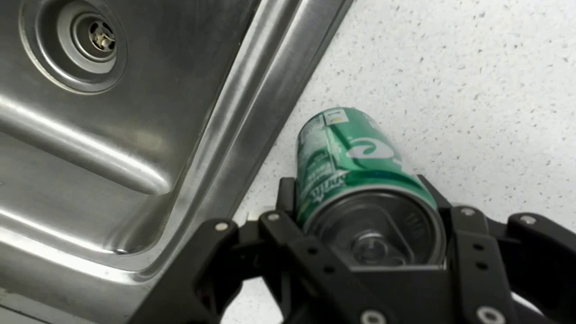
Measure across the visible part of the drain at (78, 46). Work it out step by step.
Actual size: about 11.4 cm
Opposite edges: (24, 46), (126, 46)
Apparent size = 126 - 24 = 102 px
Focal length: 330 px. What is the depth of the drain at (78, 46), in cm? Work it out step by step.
Distance from the camera = focal length * actual size / apparent size = 330 * 11.4 / 102 = 36.9 cm
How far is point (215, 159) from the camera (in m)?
0.24
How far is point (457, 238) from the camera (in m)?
0.10
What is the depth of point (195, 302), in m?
0.08
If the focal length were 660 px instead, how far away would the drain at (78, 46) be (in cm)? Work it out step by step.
Distance from the camera = focal length * actual size / apparent size = 660 * 11.4 / 102 = 73.8 cm
